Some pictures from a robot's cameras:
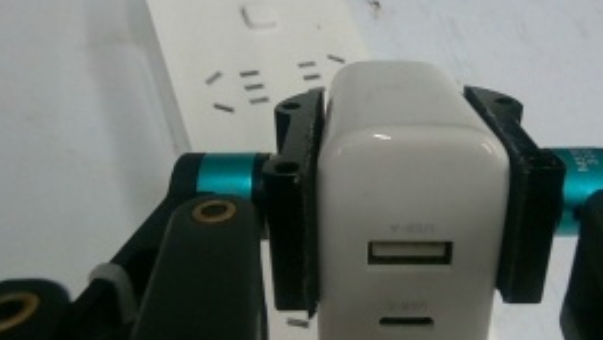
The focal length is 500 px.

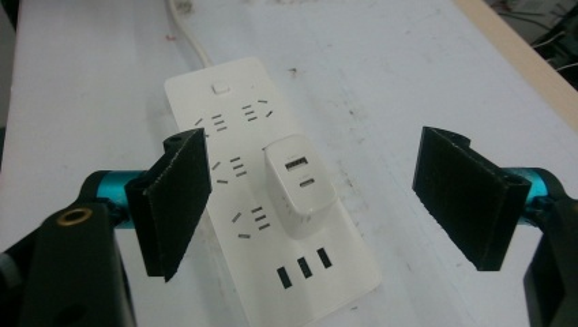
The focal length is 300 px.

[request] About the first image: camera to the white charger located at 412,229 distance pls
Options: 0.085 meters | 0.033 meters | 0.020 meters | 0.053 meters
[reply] 0.085 meters
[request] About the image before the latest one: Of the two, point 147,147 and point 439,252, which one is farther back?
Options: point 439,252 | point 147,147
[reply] point 147,147
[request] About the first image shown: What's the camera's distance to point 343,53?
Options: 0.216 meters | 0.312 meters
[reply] 0.216 meters
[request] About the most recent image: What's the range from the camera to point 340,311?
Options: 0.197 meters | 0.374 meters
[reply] 0.197 meters
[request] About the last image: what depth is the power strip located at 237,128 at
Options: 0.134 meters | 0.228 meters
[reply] 0.228 meters
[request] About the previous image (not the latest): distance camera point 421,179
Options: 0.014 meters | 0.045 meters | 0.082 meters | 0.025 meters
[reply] 0.082 meters
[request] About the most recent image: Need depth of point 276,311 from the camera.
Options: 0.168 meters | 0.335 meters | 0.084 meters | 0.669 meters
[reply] 0.168 meters
